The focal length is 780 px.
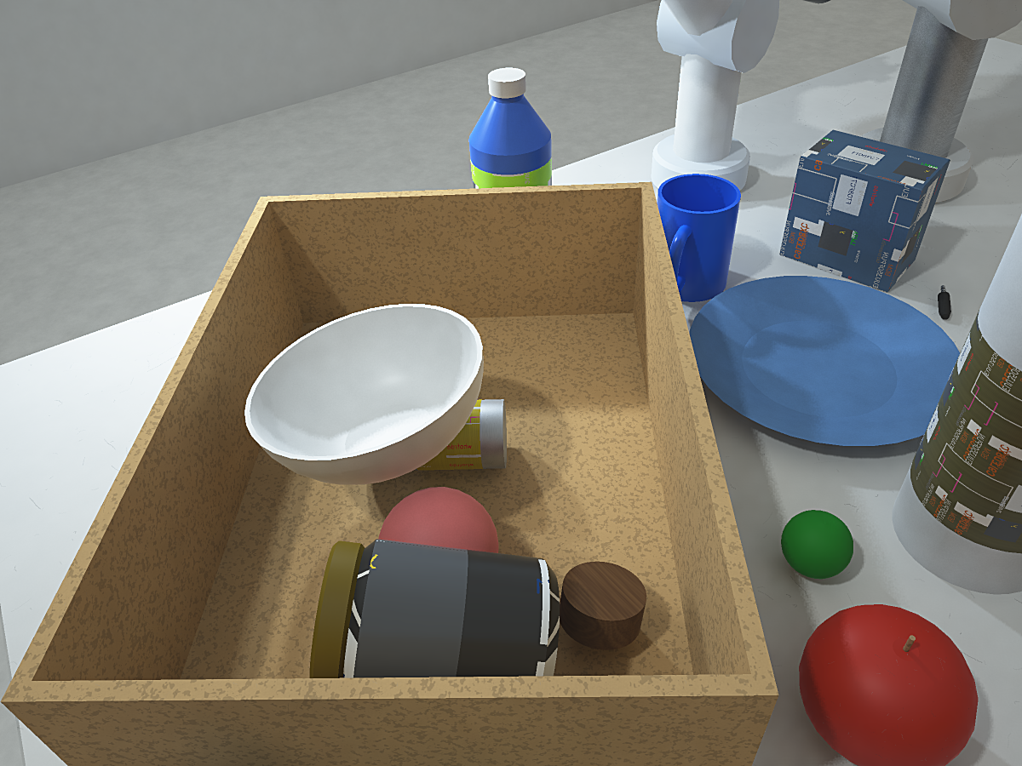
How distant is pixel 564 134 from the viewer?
2.60 meters

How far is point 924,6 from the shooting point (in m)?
0.69

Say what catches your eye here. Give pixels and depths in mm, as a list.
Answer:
- ball (817, 544): 440 mm
- cylinder (602, 605): 411 mm

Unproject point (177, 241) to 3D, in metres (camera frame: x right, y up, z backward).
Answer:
(-0.949, 0.404, -2.213)

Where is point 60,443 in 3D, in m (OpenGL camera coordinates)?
(-0.336, -0.045, -0.581)

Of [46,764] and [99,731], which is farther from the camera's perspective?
[46,764]

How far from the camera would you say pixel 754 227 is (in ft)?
2.48

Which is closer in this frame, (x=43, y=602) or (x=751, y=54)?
(x=43, y=602)

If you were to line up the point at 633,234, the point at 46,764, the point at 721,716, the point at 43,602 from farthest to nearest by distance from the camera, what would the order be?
1. the point at 633,234
2. the point at 43,602
3. the point at 46,764
4. the point at 721,716

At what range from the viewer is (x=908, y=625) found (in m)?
0.36

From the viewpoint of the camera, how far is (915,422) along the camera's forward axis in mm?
532

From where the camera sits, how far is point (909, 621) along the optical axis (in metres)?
0.36

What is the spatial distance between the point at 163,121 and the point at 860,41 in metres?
2.66

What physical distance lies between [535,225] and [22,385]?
0.43 meters

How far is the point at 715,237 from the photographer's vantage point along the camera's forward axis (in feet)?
2.07

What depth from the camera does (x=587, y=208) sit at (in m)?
0.59

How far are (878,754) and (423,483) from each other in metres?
0.30

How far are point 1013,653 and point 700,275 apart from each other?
13.77 inches
